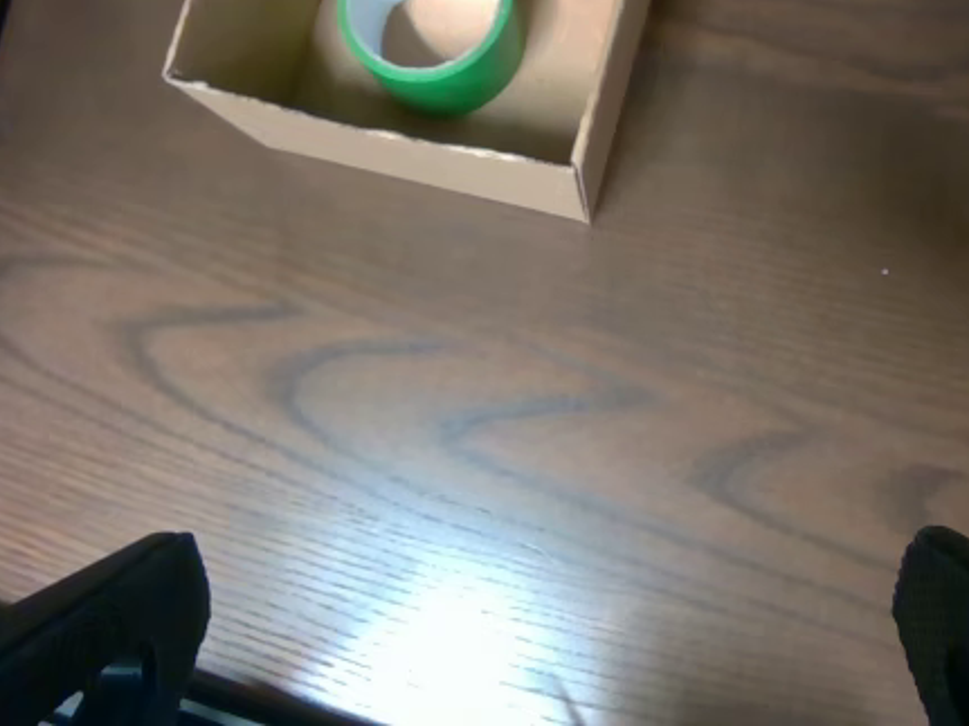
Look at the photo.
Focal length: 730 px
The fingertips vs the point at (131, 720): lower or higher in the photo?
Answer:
Higher.
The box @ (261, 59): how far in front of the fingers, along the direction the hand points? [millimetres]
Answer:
Approximately 328 millimetres.
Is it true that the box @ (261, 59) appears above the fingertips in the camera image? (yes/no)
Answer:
Yes.
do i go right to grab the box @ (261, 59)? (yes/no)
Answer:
No.
